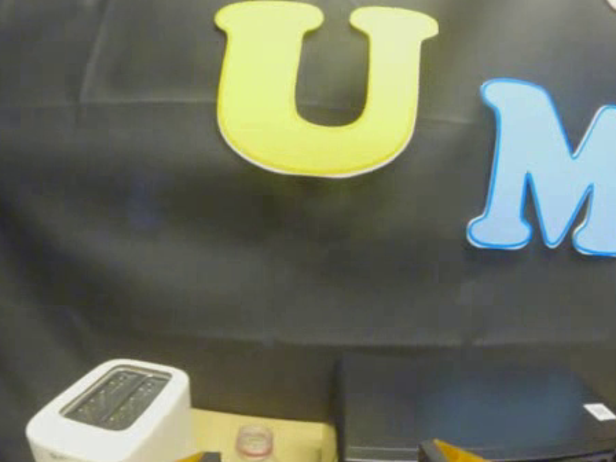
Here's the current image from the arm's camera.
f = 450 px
(1) How much distance lies between the electric oven at [472, 417] and the spot at pixel [499, 377], point to point? Measure in millimeters.
Solution: Close to 129 mm.
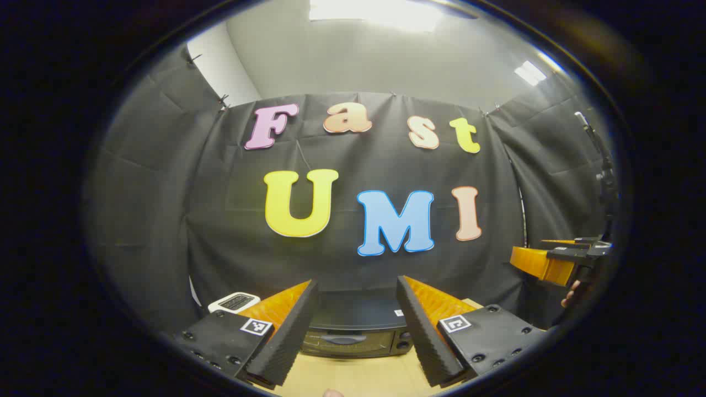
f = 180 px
(2) How much distance lies between the toaster at [234, 302] and the black electric oven at [353, 333], point to point? Measure in millimeters.
Solution: Close to 444 mm.
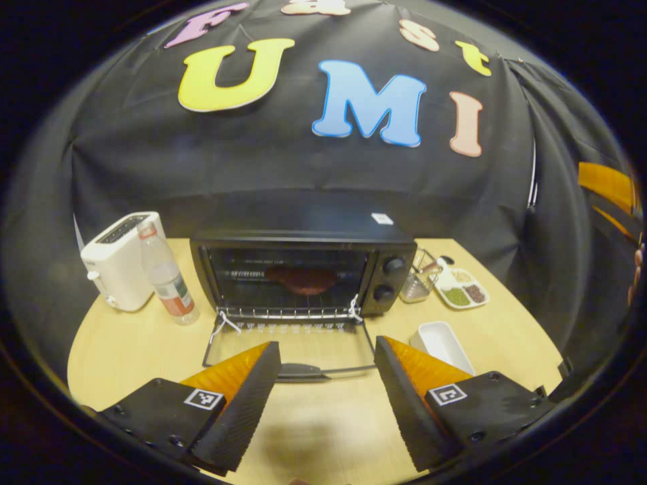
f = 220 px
(3) How much distance lies between the spot at pixel [283, 137] and the electric oven at [302, 269], point to point? Measure in millimeters.
Solution: Close to 425 mm.
